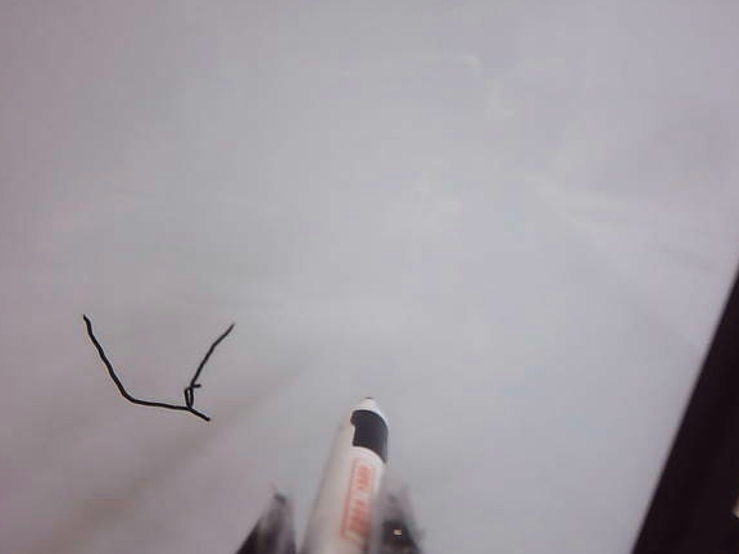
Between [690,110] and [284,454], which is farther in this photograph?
[284,454]

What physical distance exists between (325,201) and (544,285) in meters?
0.114

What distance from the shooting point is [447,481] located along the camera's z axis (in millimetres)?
323

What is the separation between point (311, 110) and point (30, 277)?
176 millimetres

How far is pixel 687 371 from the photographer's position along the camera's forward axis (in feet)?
0.942

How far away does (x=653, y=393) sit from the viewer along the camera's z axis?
0.293m

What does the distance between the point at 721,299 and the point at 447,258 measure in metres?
0.131

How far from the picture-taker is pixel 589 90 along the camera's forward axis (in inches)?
9.97

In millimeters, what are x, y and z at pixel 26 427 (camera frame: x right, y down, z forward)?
(-197, 87, 343)

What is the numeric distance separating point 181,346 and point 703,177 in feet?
0.884

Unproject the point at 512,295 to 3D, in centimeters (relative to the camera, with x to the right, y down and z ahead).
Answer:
(7.0, 0.9, 28.5)

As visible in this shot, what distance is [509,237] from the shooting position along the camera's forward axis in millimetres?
276

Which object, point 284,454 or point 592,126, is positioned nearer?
point 592,126

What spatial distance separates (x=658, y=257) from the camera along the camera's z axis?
271mm

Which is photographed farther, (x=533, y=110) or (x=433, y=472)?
(x=433, y=472)

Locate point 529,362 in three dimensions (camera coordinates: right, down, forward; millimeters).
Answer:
(82, 44, 295)

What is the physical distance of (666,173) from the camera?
25.9 centimetres

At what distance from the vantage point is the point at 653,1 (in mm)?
241

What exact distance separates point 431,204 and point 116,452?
231mm

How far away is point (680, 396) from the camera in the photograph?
29.2 centimetres

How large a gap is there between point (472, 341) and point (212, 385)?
143 mm
